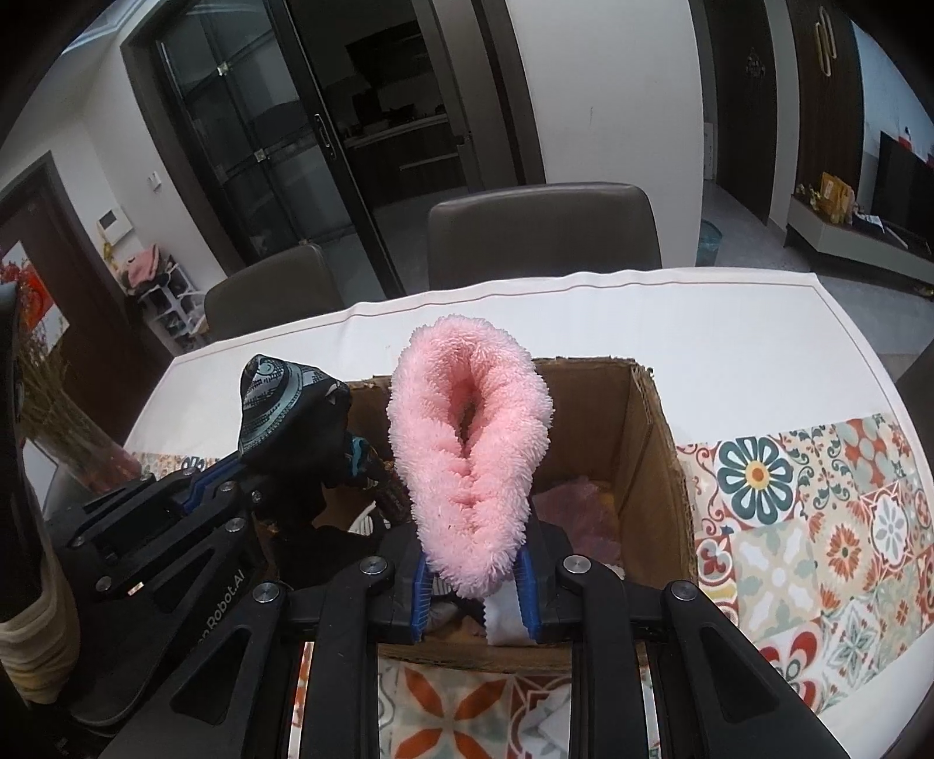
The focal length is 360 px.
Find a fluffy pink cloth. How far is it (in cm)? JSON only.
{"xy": [468, 488], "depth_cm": 9.2}
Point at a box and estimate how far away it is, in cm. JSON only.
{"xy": [611, 436], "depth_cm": 23.5}
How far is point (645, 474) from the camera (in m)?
0.185
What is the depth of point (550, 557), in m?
0.081
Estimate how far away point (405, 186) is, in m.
2.916
